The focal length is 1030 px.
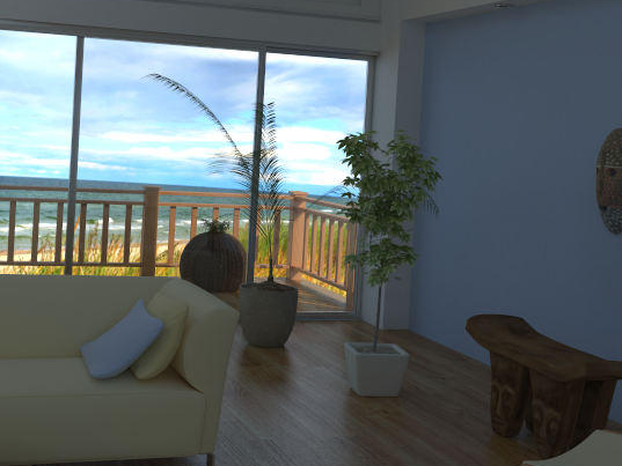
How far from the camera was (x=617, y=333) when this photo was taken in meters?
5.28

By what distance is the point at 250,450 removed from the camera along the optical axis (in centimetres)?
443

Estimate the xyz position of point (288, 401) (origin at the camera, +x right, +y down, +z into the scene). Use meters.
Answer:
(-0.11, 0.85, 5.26)

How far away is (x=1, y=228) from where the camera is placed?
22.1ft

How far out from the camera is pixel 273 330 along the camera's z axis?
647 cm

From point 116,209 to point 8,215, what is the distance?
28.2 inches

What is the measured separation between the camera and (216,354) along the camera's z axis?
4088mm

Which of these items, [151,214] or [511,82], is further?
[151,214]

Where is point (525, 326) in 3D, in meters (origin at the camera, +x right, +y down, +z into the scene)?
(1.06, 0.46, 5.17)

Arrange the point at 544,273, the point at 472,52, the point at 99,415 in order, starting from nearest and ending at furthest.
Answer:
the point at 99,415 → the point at 544,273 → the point at 472,52

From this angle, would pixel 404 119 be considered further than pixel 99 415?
Yes

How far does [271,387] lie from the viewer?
217 inches

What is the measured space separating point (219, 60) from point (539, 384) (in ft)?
11.6

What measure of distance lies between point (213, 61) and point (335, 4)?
3.31 feet

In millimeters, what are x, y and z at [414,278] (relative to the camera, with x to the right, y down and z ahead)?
(733, 318, 7391)

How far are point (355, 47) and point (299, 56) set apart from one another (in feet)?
1.34

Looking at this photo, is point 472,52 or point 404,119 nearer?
point 472,52

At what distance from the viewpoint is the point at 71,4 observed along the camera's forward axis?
6664mm

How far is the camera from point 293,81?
24.3 feet

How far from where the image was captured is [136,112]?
6971 millimetres

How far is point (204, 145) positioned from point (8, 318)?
2992mm

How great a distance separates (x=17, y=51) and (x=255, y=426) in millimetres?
3250

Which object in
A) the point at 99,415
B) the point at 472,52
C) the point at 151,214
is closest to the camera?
the point at 99,415
